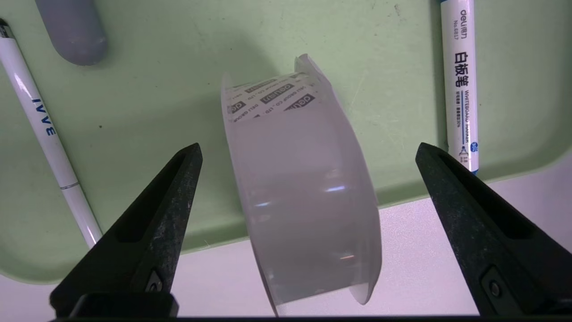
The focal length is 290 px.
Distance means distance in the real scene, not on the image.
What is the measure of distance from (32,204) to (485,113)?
0.29 meters

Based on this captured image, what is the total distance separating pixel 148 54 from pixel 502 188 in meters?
0.25

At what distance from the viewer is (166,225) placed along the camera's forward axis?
0.275ft

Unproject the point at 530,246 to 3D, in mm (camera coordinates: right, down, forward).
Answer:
(61, 22, 71)

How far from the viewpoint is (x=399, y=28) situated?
16.8cm

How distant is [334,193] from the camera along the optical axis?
0.08 metres

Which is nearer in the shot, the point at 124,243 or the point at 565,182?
the point at 124,243

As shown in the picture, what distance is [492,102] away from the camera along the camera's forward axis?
185mm

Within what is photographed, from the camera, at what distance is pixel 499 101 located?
0.18m

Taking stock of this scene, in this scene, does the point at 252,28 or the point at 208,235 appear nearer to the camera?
the point at 252,28

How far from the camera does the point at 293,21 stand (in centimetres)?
16.3

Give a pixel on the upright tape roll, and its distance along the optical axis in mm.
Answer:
[304,197], 83 mm

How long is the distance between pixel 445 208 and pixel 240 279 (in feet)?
0.51

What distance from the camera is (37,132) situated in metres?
0.16

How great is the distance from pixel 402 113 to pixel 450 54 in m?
0.04

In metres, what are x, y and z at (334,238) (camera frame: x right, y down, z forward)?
(0.015, 0.024, 0.086)

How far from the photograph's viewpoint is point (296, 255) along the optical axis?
86 mm
